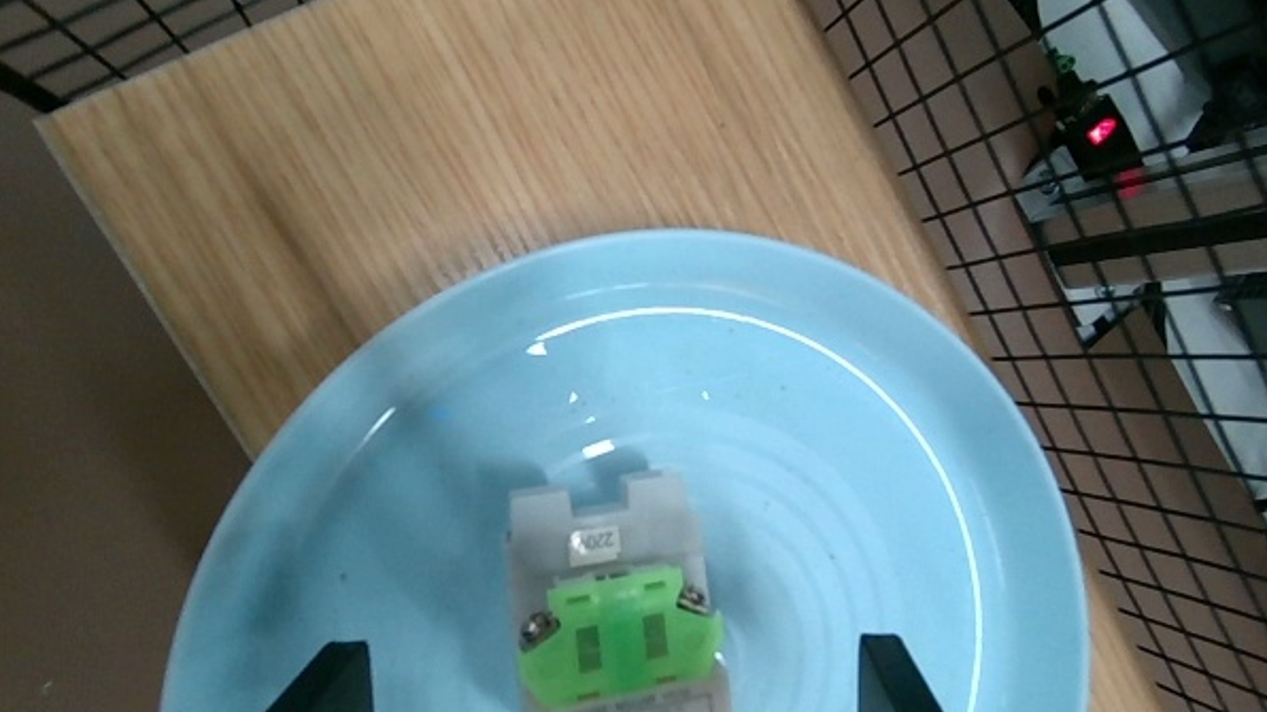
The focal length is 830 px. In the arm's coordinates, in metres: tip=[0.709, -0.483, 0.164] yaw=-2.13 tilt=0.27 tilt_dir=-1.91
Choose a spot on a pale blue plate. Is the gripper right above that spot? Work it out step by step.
Pale blue plate: pixel (874, 494)
Going straight down, the gripper lands at: (620, 656)
Offset right in the picture ≈ 0.060 m
Offset up in the picture ≈ 0.027 m
Picture right, in the arm's axes = (cos(yaw), sin(yaw)) = (cos(-2.13), sin(-2.13)) = (-0.531, -0.848)
Picture up, in the arm's axes = (-sin(yaw), cos(yaw)) = (0.848, -0.531)
Move = offset right * picture right + offset up * picture up = 0.060 * (-0.531, -0.848) + 0.027 * (0.848, -0.531) = (-0.009, -0.065) m
New position = tip + move = (0.709, -0.483) + (-0.009, -0.065) = (0.700, -0.548) m
Distance to move = sqrt((-0.009)^2 + (-0.065)^2) = 0.066 m
Lined up (within 0.02 m)? 0.066 >= 0.02, so no
